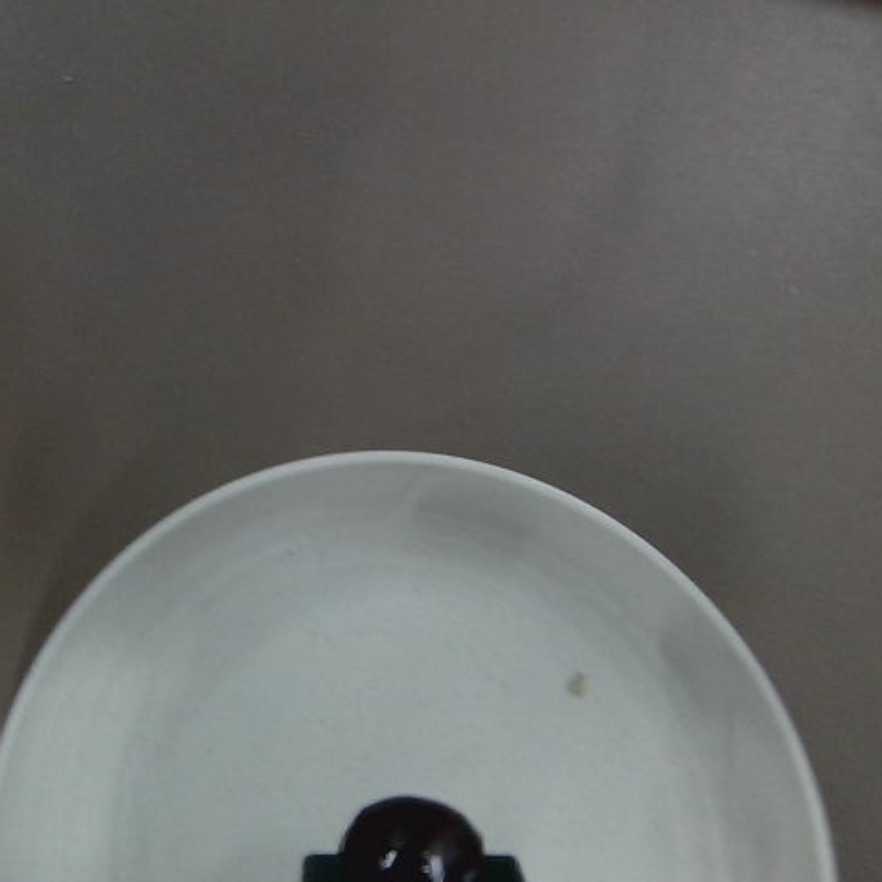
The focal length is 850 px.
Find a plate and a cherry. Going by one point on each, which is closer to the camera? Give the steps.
Plate: at (298, 701), depth ≈ 23.2 cm
Cherry: at (412, 836), depth ≈ 15.2 cm
Compare the depths: 15.2 < 23.2
Answer: cherry
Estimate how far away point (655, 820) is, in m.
0.218
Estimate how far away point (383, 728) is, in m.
0.228
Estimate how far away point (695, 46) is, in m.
0.251
